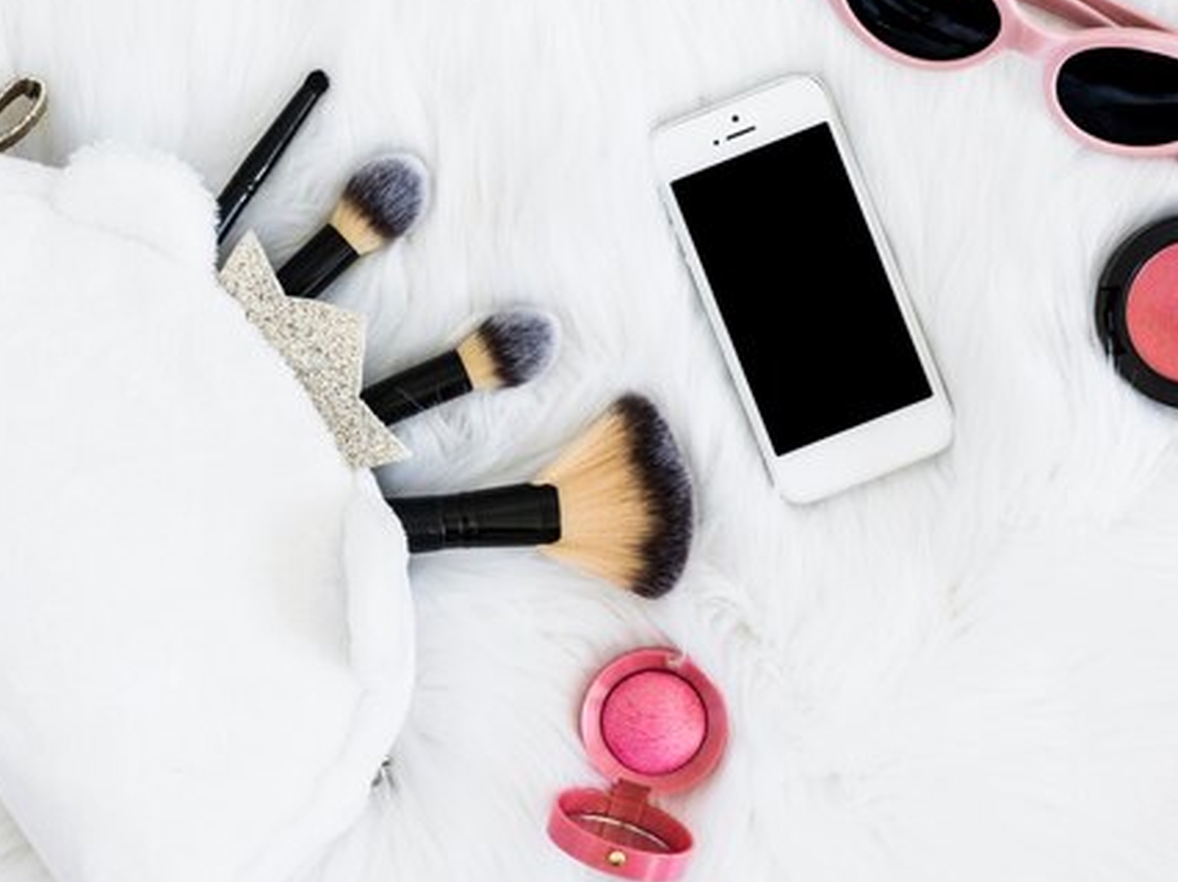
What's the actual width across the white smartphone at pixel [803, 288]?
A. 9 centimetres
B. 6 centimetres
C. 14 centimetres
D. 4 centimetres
B
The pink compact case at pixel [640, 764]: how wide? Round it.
4 centimetres
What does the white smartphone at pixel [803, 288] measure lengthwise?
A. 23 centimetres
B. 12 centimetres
B
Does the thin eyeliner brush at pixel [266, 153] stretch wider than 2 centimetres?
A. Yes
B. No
B
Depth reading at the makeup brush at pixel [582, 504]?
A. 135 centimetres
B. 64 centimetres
B
